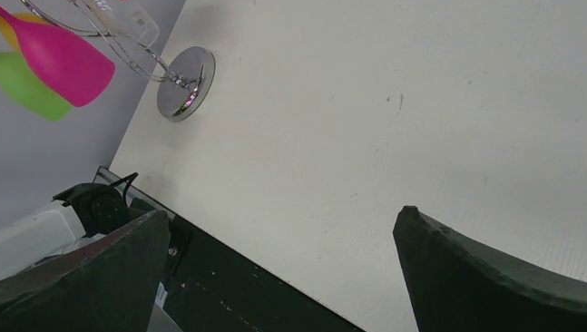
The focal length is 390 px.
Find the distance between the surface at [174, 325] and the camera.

54.0 cm

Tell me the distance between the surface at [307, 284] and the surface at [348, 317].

6.1 cm

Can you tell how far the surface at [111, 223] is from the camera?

57.6 cm

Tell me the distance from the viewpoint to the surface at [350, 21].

52.3 cm

